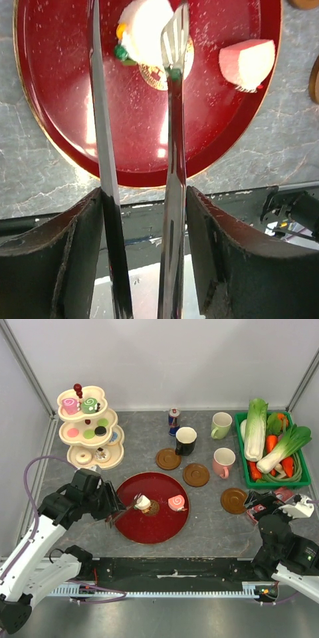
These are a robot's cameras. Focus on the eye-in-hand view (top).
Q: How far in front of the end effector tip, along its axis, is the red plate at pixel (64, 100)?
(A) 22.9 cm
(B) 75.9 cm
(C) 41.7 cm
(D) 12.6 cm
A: (D)
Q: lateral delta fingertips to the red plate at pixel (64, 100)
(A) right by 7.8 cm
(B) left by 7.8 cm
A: (B)
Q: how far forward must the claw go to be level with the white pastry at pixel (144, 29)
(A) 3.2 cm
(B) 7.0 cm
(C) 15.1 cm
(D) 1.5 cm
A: (C)
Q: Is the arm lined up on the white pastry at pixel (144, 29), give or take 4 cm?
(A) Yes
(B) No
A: (A)
